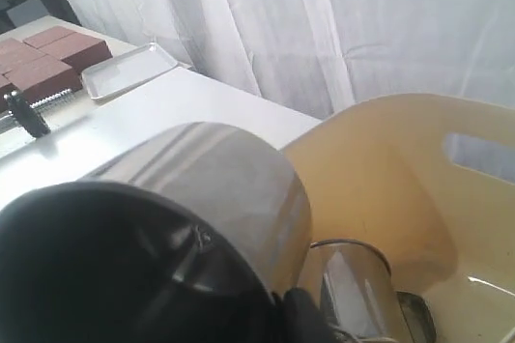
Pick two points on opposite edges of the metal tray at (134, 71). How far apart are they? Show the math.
True size ≈ 19.1 cm
Edges: (86, 90), (168, 52)
Size in the image = √((168 - 86)² + (90 - 52)²) = 90 px
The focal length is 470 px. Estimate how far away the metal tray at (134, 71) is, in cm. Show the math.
Depth = focal length × true size / size in the image = 470 × 19.1 / 90 = 99.7 cm
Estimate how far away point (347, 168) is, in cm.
34.0
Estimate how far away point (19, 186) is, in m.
0.710
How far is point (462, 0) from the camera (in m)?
0.415
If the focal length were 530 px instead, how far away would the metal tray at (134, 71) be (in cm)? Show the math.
Depth = focal length × true size / size in the image = 530 × 19.1 / 90 = 112.5 cm
